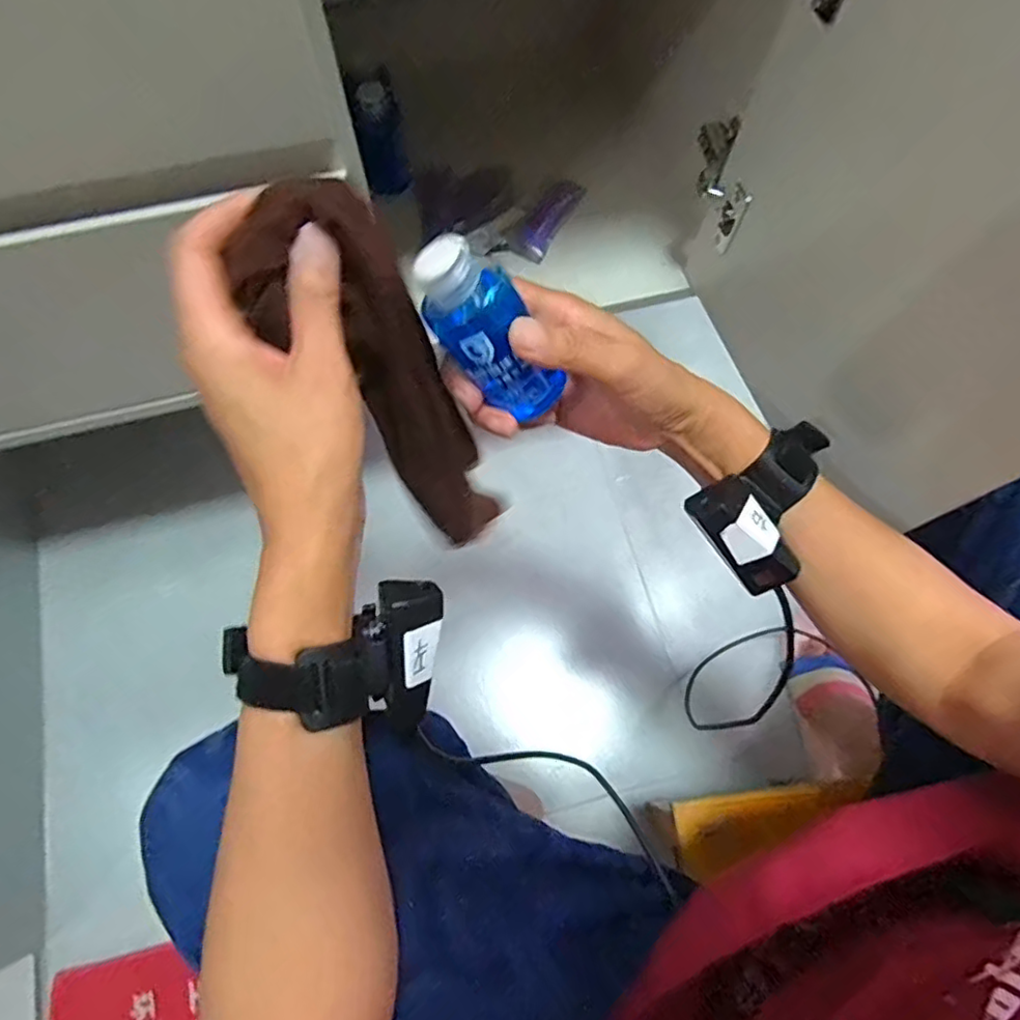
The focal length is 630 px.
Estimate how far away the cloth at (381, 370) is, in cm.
33.6
